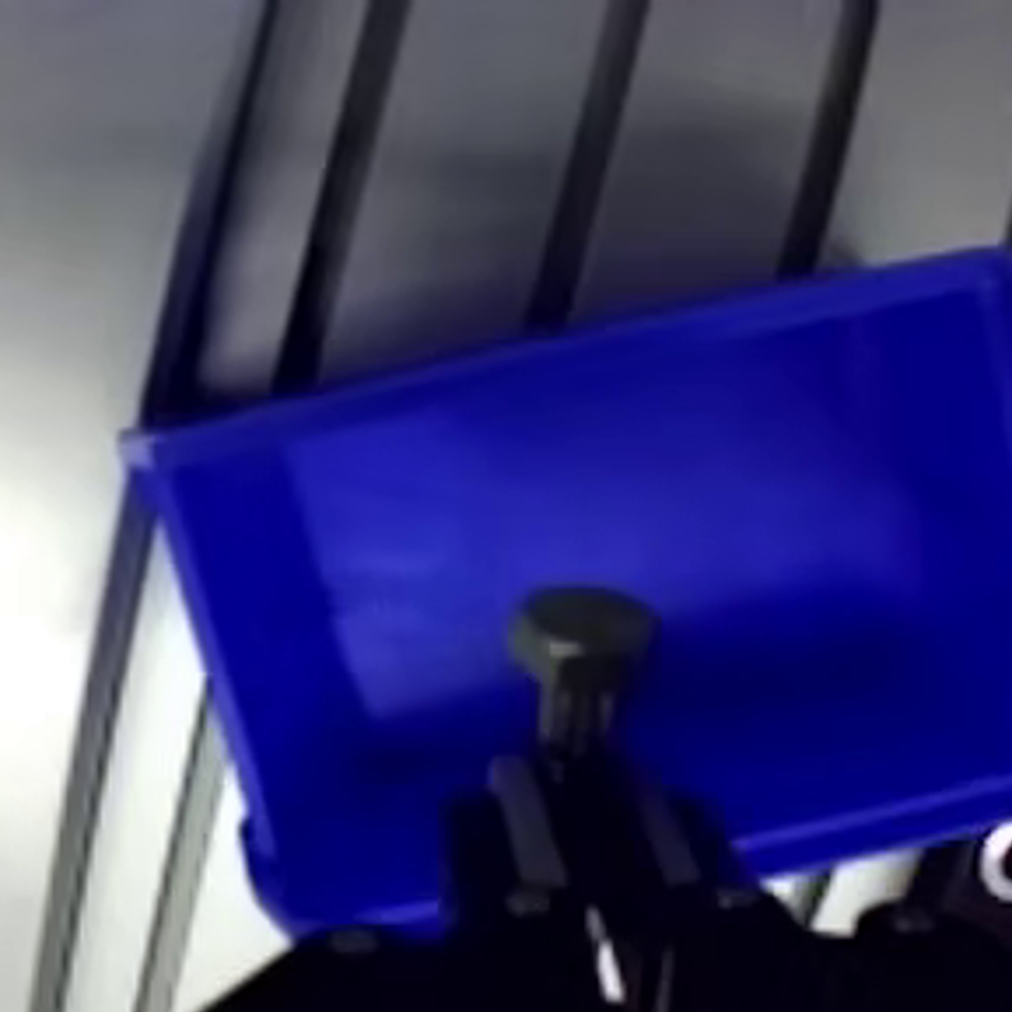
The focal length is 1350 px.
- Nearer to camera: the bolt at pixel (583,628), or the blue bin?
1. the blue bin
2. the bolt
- 2
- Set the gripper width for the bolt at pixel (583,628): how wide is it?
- 0.6 inches
